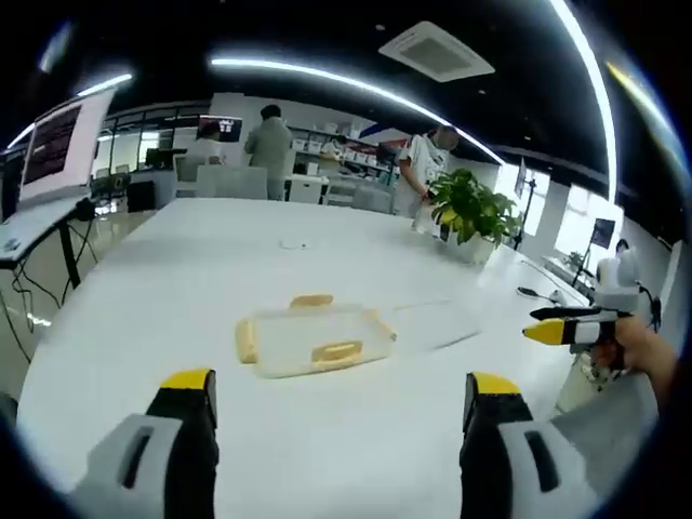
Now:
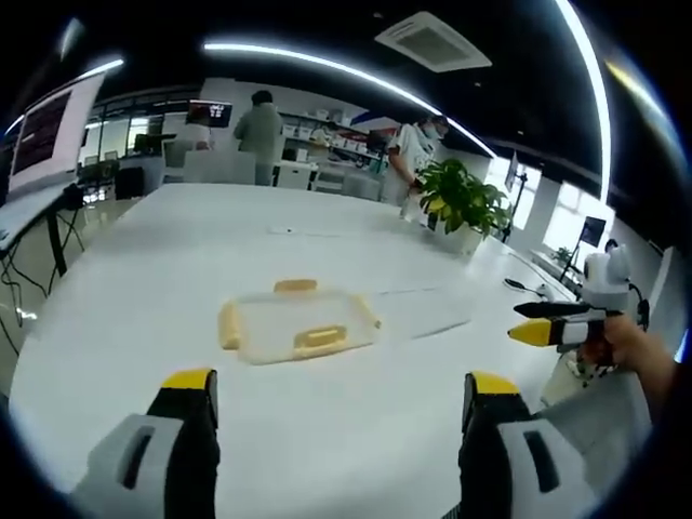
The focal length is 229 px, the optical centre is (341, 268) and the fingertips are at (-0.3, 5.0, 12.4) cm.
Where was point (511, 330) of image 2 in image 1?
[526, 329]
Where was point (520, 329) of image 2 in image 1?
[534, 327]
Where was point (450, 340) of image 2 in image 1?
[463, 350]
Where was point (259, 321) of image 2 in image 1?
[276, 335]
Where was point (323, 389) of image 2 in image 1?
[340, 402]
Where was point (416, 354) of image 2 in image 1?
[430, 365]
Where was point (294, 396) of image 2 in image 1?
[310, 408]
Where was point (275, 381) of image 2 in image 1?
[291, 394]
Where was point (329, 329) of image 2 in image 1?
[345, 343]
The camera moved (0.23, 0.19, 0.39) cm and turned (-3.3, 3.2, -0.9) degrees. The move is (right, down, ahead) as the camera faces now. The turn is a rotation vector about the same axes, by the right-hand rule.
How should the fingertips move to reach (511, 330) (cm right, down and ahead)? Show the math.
In image 1: (526, 329)
Lens distortion: too large to triangulate
Depth ≈ 17.9 cm
Right of the camera ≈ 17.4 cm
Down from the camera ≈ 6.3 cm
From the fingertips = (right, down, depth) − fingertips = (17.4, 6.3, 17.9) − (-0.3, 5.0, 12.4) = (17.7, 1.3, 5.5) cm
Between the fingers? no
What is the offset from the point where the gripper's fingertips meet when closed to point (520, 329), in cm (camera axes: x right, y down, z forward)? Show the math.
In image 1: (534, 327)
Lens distortion: too large to triangulate
Depth ≈ 17.1 cm
Right of the camera ≈ 18.0 cm
Down from the camera ≈ 6.1 cm
From the fingertips = (right, down, depth) − fingertips = (18.0, 6.1, 17.1) − (-0.3, 5.0, 12.4) = (18.3, 1.1, 4.7) cm
Between the fingers? no
